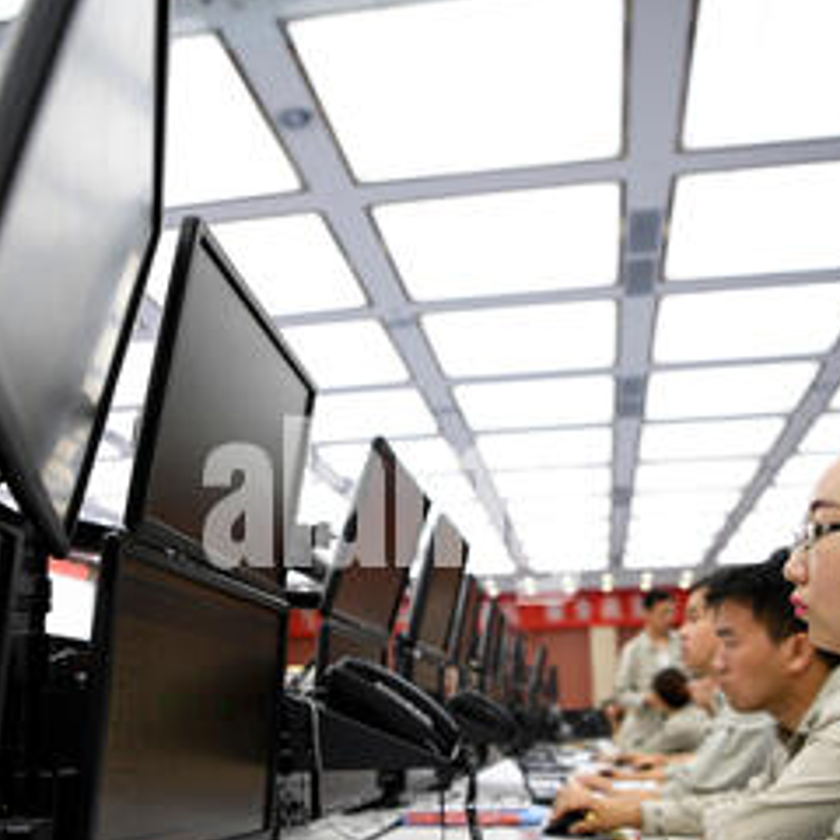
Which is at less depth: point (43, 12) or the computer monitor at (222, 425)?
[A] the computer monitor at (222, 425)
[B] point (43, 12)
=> B
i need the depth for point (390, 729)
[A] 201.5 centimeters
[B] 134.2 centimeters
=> B
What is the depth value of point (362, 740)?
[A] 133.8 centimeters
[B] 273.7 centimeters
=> A
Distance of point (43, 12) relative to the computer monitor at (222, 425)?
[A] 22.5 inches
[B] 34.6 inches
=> A
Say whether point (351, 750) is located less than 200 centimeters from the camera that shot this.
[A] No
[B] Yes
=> B
